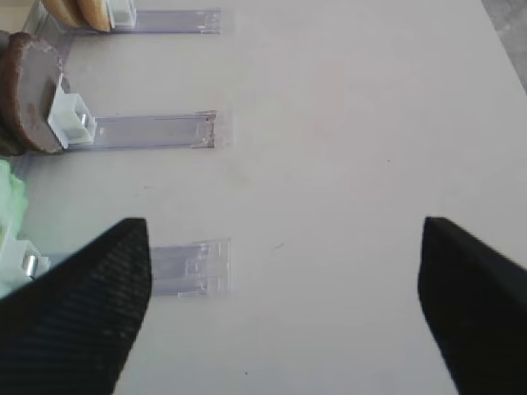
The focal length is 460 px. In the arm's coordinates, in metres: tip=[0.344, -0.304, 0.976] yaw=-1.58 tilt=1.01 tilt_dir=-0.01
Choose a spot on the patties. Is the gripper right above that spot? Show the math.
Patties: pixel (27, 95)
Spot straight below the gripper: (284, 380)
Gap right in the image: about -0.155 m
Gap up in the image: about 0.143 m
Image right, in the arm's axes = (cos(yaw), sin(yaw)) = (cos(-1.58), sin(-1.58)) = (-0.009, -1.000)
Image up, in the arm's axes = (-sin(yaw), cos(yaw)) = (1.000, -0.009)
Move = gap right * image right + gap up * image up = -0.155 * (-0.009, -1.000) + 0.143 * (1.000, -0.009) = (0.144, 0.154) m
New position = tip + move = (0.344, -0.304) + (0.144, 0.154) = (0.488, -0.150) m
Length of the move = sqrt(0.144^2 + 0.154^2) = 0.211 m
Lined up (within 0.02 m)? 0.211 >= 0.02, so no
